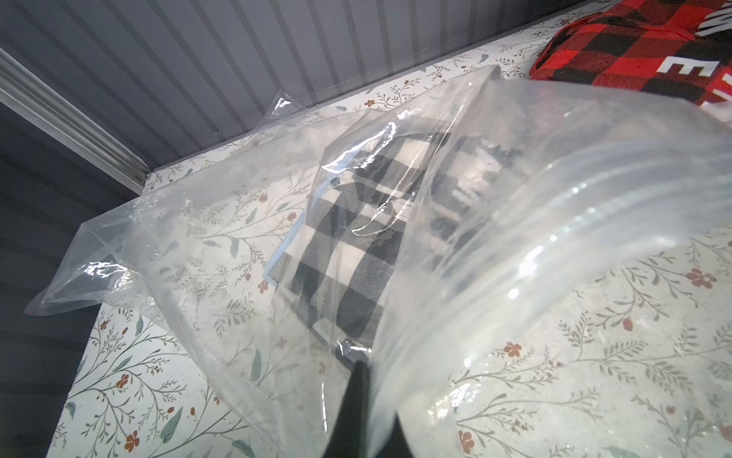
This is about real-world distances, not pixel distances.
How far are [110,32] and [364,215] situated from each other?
1.577 feet

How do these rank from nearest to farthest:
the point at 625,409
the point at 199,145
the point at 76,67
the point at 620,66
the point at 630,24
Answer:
the point at 625,409 < the point at 620,66 < the point at 630,24 < the point at 76,67 < the point at 199,145

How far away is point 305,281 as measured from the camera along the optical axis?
12.60 inches

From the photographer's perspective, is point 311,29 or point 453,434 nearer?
point 453,434

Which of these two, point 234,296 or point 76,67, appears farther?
point 76,67

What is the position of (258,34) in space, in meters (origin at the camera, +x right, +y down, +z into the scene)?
(-0.181, -0.305, 0.432)

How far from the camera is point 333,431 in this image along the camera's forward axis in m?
0.064

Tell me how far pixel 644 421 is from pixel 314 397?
0.918 ft

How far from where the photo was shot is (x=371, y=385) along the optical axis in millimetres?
80

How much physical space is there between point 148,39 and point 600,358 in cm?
70.5

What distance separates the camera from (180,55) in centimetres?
43.5

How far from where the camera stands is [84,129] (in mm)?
480

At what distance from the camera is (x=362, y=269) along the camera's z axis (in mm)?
292

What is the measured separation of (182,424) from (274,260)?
194 mm

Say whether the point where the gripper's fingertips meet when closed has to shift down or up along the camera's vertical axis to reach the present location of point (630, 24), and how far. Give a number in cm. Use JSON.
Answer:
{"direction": "up", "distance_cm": 27.8}

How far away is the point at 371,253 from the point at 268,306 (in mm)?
148

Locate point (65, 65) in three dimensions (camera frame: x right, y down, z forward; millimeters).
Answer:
(-487, -246, 415)

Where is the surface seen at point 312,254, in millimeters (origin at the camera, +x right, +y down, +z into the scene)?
(-68, 32, 331)

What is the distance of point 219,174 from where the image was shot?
1.565ft

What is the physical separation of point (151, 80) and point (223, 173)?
19.1 cm

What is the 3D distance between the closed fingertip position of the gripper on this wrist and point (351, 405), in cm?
2.5

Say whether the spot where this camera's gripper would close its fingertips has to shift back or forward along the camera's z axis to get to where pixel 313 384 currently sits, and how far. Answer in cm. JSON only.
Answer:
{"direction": "forward", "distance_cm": 16.9}

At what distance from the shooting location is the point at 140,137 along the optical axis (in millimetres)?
527

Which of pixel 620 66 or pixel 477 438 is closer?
pixel 477 438

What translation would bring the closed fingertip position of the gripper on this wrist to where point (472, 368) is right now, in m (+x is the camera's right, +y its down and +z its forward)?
(0.103, 0.076, 0.150)

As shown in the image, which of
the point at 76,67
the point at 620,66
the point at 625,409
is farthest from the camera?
the point at 76,67

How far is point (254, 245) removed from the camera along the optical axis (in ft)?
1.251
